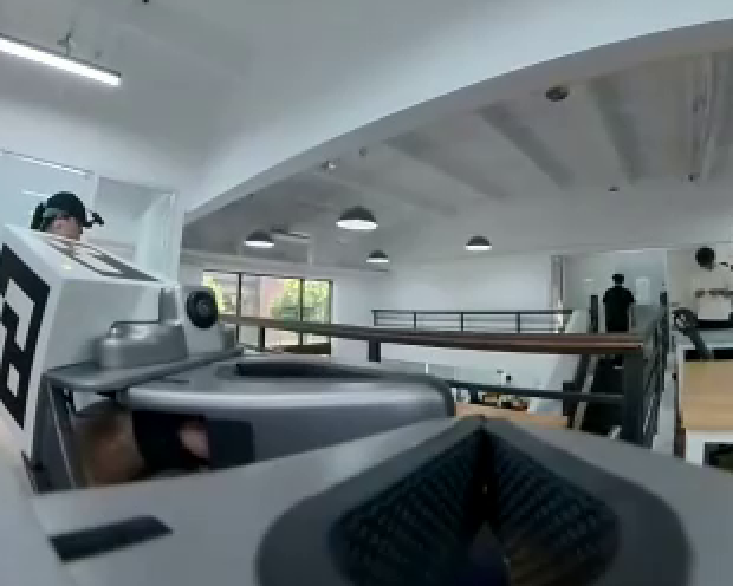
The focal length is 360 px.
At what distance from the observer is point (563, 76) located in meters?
1.12

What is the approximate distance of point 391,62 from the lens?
1722 millimetres

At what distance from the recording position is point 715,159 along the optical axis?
315.8 centimetres

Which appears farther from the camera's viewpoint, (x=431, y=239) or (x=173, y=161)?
(x=431, y=239)

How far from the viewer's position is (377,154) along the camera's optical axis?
4637 mm

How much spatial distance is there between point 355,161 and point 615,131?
3.47m

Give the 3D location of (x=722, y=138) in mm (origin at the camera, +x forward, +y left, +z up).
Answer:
(2674, -4278, 1913)

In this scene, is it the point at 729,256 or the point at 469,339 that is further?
the point at 729,256

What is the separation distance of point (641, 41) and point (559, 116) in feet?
9.66

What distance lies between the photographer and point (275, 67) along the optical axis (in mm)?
2780

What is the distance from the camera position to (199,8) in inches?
96.29

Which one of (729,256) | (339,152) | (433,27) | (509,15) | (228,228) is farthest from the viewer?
(228,228)

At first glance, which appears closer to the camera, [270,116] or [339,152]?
[339,152]

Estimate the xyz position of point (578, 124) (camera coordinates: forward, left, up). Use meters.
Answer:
(3.323, -2.346, 1.982)

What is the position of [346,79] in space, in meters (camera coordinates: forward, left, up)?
(2.004, 0.189, 1.271)

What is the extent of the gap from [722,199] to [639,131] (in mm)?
2058

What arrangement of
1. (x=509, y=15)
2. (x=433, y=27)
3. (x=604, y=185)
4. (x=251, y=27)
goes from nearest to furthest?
1. (x=509, y=15)
2. (x=433, y=27)
3. (x=251, y=27)
4. (x=604, y=185)

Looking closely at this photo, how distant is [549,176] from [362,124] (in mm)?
4223

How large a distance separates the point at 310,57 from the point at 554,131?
2944mm

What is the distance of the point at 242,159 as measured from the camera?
116.60 inches

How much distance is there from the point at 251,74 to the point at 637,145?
181.42 inches

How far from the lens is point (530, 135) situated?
150.59 inches

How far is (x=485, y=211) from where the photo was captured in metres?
6.18
